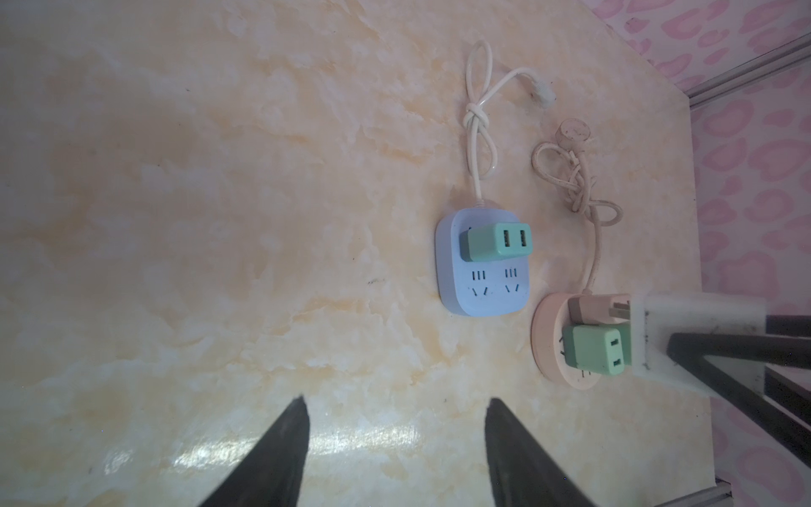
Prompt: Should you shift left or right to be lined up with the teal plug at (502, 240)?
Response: right

